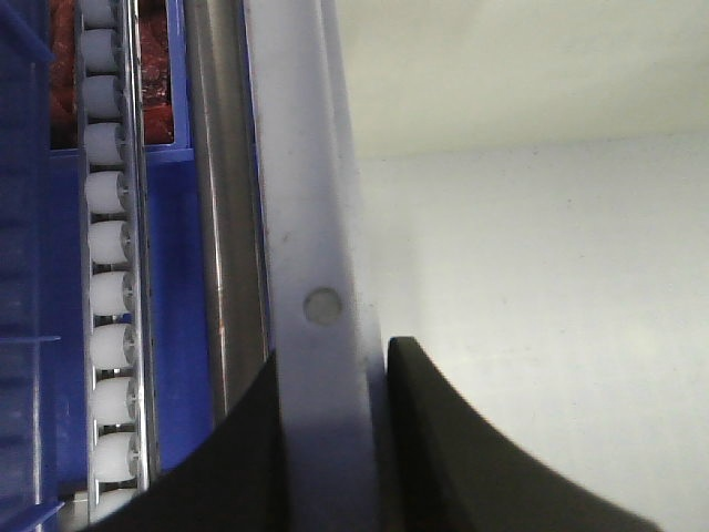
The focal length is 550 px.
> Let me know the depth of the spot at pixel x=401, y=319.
31.3 cm
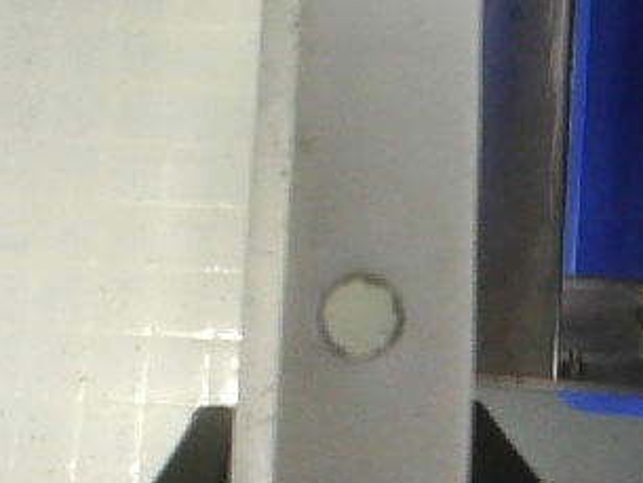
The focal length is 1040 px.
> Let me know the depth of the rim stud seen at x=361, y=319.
7.9 cm
